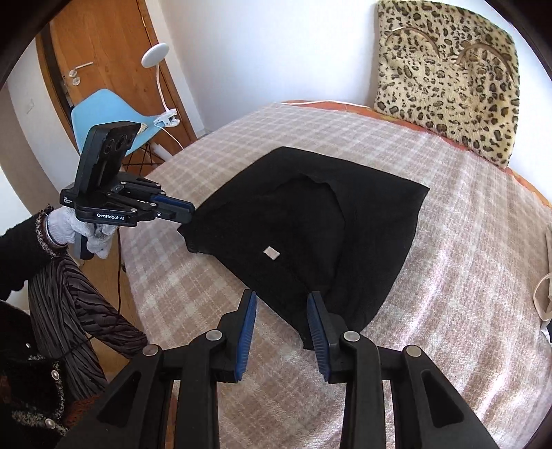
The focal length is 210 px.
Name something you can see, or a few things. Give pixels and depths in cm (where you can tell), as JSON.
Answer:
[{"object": "black garment", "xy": [310, 235], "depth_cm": 19.7}, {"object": "blue chair", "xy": [103, 117]}, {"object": "wooden door", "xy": [103, 51]}, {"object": "leopard-print cushion", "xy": [448, 79]}, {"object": "clip lamp", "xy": [155, 57]}, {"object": "plaid blanket", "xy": [465, 276]}]

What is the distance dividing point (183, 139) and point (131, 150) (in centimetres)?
101.1

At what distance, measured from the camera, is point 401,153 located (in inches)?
11.26

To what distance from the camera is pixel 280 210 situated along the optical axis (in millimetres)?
229

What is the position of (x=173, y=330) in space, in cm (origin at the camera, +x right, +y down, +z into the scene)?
(-10.4, 9.0, 17.9)

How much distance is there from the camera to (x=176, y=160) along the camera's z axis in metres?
0.472

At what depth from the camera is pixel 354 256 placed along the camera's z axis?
0.178 metres

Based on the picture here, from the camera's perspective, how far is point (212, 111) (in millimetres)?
1293

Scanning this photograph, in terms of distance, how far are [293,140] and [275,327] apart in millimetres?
334

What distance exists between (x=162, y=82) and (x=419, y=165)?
1.762 meters

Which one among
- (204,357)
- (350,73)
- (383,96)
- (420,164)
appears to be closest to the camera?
(204,357)

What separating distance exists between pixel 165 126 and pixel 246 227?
78.6 cm

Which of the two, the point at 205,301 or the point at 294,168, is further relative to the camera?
the point at 294,168

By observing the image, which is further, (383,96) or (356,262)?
(383,96)

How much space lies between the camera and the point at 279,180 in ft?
0.872

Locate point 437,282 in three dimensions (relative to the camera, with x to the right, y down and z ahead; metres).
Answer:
(0.147, 0.039, 0.152)

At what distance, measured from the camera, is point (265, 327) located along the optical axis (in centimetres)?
16.7

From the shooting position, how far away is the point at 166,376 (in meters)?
0.061
